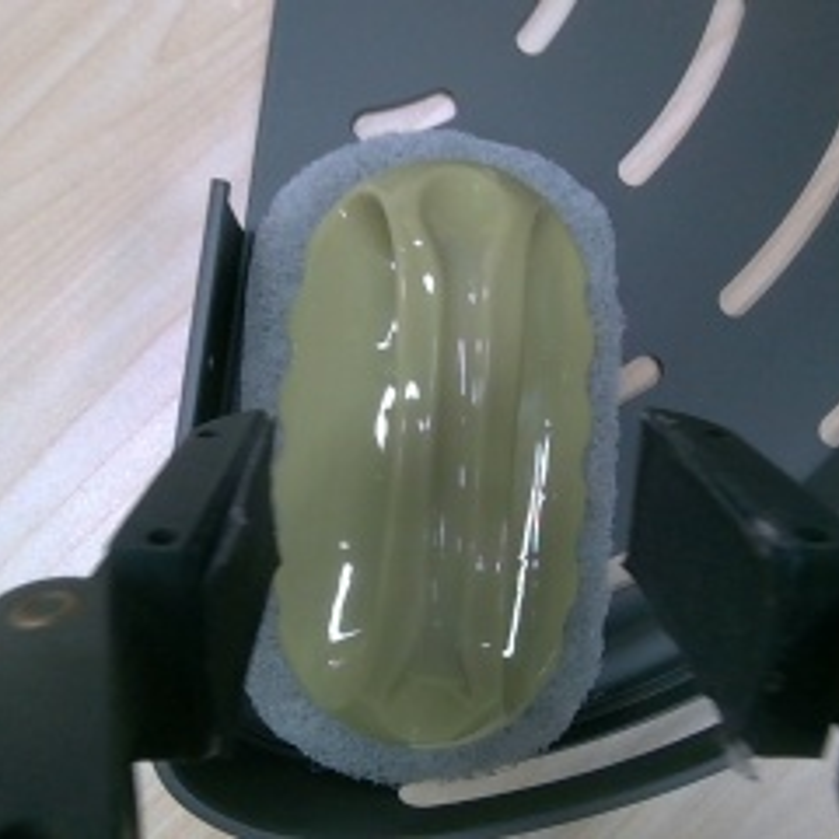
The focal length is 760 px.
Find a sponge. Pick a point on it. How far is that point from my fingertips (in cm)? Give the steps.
Where the fingertips would meet: pixel (446, 470), depth: about 11.4 cm
Sponge: pixel (435, 456), depth: about 13.6 cm
Ahead = object depth - fingertip depth = 13.6 - 11.4 = 2.2 cm
Right of the fingertips: about 0.0 cm
Down from the fingertips: about -0.1 cm
Distance = sqrt(ahead^2 + right^2 + down^2) = sqrt(2.2^2 + 0.0^2 + (-0.1)^2) = 2.2 cm
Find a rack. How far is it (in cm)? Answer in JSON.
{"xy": [760, 159], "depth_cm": 18.5}
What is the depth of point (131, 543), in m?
0.07
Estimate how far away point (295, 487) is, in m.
0.14
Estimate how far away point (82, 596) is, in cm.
7.0
